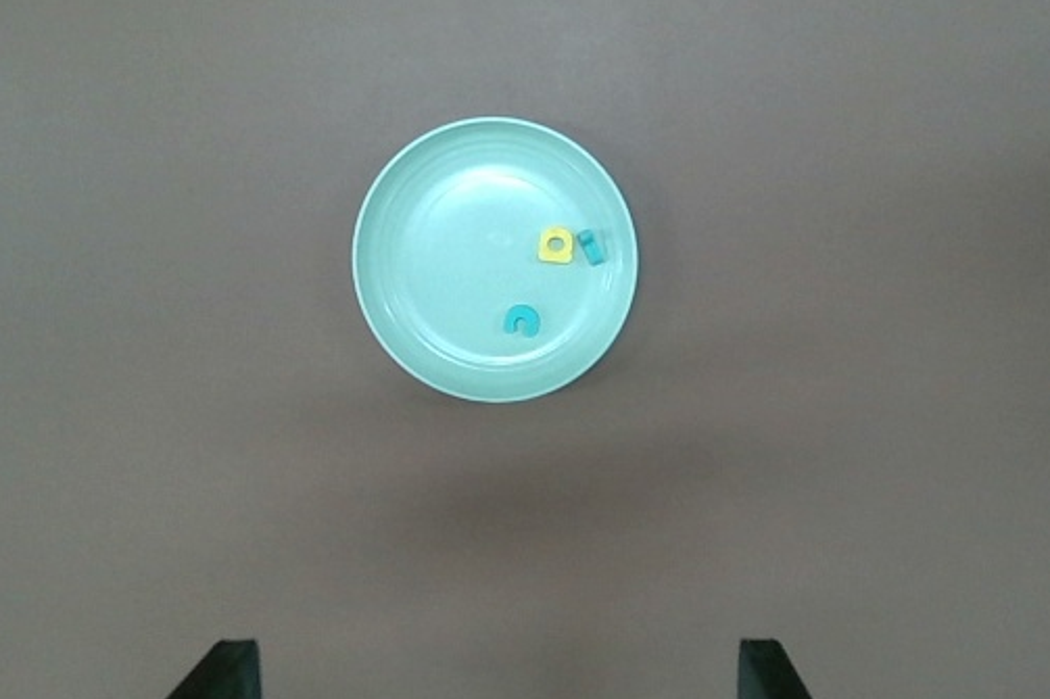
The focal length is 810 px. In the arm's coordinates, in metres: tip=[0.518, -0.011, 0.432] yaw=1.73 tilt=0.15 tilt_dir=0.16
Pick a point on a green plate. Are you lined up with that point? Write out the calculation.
Green plate: at (437, 255)
Going straight down, the gripper lands at: (538, 297)
Error right in the image ≈ -0.071 m
Error up in the image ≈ 0.033 m
Image right, in the arm's axes = (cos(yaw), sin(yaw)) = (cos(1.73), sin(1.73)) = (-0.159, 0.987)
Image up, in the arm's axes = (-sin(yaw), cos(yaw)) = (-0.987, -0.159)
Move = error right × image right + error up × image up = -0.071 × (-0.159, 0.987) + 0.033 × (-0.987, -0.159) = (-0.021, -0.075) m
Target = tip + move = (0.518, -0.011) + (-0.021, -0.075) = (0.497, -0.086) m
Distance to move = √((-0.021)² + (-0.075)²) = 0.078 m
Lined up (within 0.02 m)? 0.078 ≥ 0.02, so no
